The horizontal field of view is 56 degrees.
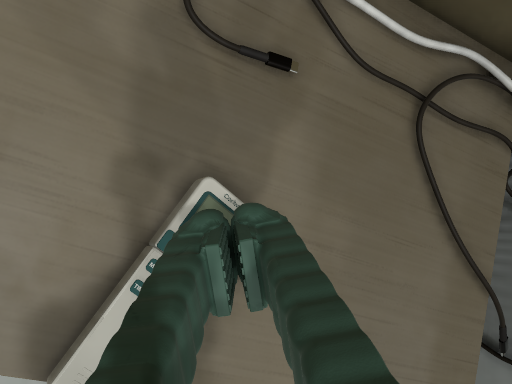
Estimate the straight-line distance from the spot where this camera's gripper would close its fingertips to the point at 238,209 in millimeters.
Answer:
22

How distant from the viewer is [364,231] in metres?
0.376

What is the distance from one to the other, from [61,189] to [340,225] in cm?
20.0

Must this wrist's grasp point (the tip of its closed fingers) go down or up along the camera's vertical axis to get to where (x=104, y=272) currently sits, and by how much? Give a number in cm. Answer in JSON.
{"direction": "down", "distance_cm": 2.1}

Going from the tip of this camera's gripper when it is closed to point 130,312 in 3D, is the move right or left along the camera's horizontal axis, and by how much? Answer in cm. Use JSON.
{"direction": "left", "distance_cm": 2.8}

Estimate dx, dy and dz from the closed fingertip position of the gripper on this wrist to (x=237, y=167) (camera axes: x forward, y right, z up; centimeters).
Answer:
(10.2, -0.2, 4.5)

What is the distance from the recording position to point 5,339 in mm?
267

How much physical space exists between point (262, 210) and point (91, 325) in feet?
0.425

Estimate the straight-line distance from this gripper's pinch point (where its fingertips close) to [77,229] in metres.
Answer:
0.112

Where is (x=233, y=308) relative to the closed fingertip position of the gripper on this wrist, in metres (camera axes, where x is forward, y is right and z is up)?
(0.094, -0.005, -0.051)

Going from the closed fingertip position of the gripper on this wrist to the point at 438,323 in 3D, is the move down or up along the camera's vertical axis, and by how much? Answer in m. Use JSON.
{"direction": "down", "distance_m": 0.083}

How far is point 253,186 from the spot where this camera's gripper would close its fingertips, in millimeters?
111

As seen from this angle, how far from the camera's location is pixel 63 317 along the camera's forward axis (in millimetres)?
281

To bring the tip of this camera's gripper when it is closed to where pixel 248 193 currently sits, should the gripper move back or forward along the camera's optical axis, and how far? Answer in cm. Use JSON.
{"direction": "forward", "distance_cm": 10.4}

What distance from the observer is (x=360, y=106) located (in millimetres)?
382

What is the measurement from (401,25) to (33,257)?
329mm

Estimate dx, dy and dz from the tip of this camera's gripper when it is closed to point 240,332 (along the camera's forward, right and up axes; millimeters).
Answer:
(95, 0, -68)

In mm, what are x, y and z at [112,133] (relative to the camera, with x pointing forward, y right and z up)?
(299, -90, 37)

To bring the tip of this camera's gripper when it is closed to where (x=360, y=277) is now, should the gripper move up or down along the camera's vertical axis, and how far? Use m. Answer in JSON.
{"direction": "down", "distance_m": 0.038}

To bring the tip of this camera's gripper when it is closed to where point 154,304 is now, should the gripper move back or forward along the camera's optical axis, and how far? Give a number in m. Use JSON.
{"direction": "back", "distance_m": 0.081}
